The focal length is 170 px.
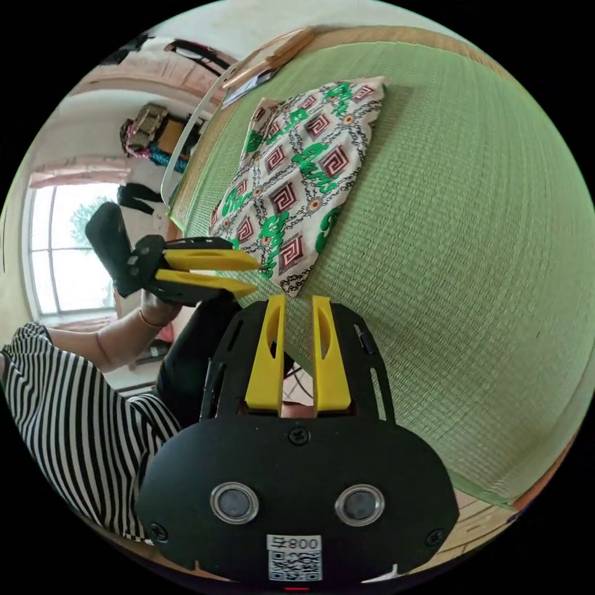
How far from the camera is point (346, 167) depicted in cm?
20.3

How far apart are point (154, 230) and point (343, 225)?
3.687 metres

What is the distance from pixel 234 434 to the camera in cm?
4.4

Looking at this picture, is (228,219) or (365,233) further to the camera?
(228,219)

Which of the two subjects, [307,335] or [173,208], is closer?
[307,335]

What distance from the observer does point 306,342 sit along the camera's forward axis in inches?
10.06

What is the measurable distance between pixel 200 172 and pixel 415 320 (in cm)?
82.7

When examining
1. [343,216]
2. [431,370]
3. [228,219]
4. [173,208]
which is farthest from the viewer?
[173,208]

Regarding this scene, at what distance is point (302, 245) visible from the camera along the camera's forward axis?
0.830ft

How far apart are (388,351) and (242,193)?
391 millimetres

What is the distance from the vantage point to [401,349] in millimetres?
176

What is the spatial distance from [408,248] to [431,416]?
0.677 ft

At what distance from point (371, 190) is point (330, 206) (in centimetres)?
6.2

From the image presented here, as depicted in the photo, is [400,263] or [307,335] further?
[307,335]

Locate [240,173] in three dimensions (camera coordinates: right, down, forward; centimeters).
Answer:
(-12.3, -30.3, 32.7)

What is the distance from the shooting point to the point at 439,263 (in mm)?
149

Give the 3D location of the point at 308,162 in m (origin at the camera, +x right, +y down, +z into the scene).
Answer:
(0.024, -0.237, 0.236)

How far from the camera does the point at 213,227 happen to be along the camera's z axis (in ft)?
1.279

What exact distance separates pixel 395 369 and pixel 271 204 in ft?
1.050

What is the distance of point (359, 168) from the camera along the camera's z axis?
0.194 meters

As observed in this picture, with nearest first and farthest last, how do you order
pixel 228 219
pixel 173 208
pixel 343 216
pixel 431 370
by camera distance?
1. pixel 431 370
2. pixel 343 216
3. pixel 228 219
4. pixel 173 208

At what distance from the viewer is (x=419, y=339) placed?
163mm

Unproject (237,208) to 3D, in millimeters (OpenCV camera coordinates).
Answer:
(-121, -202, 326)
